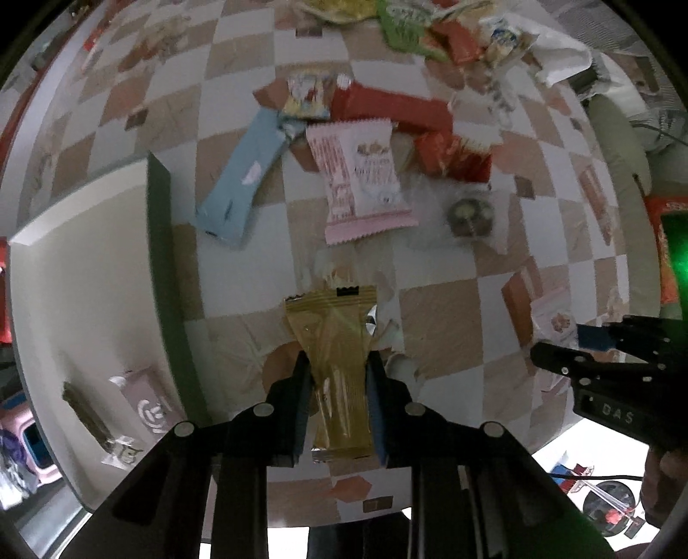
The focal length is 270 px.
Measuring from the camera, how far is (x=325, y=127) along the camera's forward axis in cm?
15.0

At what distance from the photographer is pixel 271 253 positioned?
15.9cm

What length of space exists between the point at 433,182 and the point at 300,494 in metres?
0.256

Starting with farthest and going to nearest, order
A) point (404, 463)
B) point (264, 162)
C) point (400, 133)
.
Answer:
point (400, 133), point (264, 162), point (404, 463)

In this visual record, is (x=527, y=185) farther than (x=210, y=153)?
Yes

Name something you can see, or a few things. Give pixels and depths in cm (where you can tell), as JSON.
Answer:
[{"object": "white box", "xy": [86, 267]}, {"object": "gold wrapper", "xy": [340, 366], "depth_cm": 10.9}, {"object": "checkered tablecloth", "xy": [443, 310], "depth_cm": 17.2}]

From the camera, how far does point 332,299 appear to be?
0.349ft

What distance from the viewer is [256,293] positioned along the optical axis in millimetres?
159

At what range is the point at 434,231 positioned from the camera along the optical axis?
17.0 cm

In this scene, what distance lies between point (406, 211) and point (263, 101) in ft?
0.447

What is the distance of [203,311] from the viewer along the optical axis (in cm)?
15.5

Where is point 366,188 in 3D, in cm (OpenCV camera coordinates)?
(1.7, -6.1, 14.7)

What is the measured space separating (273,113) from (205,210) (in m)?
0.084

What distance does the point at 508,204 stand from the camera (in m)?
0.166

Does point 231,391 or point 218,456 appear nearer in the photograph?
point 218,456

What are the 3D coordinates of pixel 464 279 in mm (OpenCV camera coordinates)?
(89, -10, 173)

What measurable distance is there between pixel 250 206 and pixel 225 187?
0.022m

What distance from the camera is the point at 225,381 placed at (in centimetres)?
15.8
